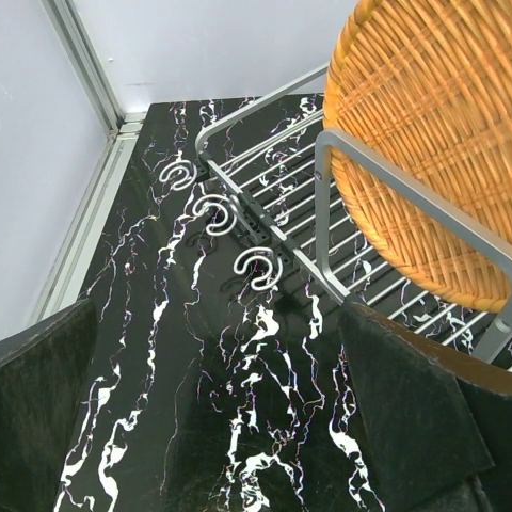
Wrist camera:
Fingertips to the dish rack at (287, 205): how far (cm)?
41.2
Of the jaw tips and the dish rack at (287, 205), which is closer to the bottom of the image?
The jaw tips
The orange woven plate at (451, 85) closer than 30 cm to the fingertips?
Yes
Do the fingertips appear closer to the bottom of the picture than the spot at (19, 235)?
Yes
